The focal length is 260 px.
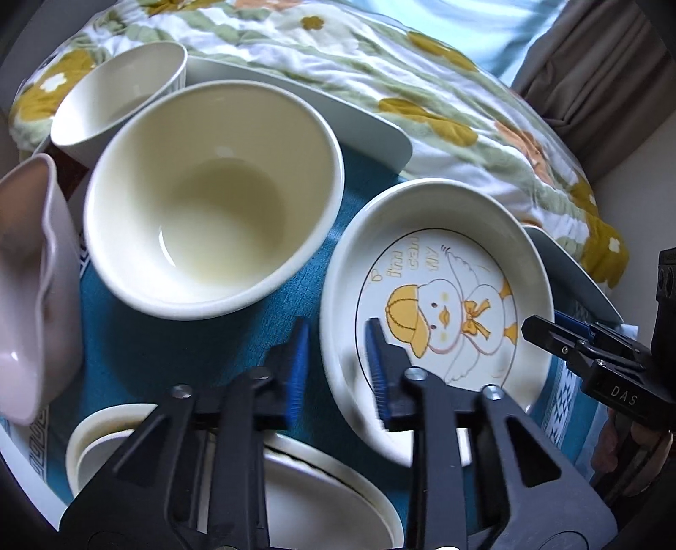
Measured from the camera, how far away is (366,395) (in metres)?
0.12

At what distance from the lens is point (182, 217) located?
12.6cm

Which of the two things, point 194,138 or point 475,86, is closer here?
point 194,138

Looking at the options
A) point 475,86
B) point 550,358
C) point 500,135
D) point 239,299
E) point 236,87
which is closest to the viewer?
point 239,299

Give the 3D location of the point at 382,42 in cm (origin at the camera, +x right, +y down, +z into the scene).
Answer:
(12.2, -60.8, 53.6)

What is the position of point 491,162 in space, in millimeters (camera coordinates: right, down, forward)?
(307, -195, 433)

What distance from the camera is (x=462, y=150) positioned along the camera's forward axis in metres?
0.42

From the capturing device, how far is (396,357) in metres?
0.09

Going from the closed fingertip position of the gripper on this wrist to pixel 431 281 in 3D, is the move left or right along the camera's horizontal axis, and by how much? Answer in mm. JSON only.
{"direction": "right", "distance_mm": 58}

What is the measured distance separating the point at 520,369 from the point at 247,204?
21.4cm

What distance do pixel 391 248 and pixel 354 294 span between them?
0.126 ft

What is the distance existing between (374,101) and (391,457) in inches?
22.22

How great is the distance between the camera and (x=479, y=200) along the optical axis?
154 mm

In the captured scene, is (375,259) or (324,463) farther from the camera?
(375,259)

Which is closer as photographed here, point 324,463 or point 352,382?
point 324,463

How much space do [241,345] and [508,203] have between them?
537mm

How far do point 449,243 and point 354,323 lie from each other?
8.7 centimetres

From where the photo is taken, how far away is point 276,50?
44.9 cm

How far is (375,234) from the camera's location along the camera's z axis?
0.469ft

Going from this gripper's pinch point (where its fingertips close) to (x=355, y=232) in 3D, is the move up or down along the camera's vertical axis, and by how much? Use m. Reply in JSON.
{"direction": "up", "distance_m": 0.047}

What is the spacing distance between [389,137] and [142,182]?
0.15 meters

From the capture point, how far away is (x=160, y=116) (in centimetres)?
9.5

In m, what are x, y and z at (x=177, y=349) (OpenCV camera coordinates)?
(-0.085, 0.048, 0.113)

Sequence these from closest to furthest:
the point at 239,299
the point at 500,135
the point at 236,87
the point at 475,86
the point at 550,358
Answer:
the point at 239,299 → the point at 236,87 → the point at 550,358 → the point at 500,135 → the point at 475,86

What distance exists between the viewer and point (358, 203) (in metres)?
0.16

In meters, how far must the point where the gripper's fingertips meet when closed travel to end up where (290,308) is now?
0.03

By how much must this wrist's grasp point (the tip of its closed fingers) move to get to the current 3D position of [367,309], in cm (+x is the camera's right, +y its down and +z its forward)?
(1.6, -0.8, 0.7)
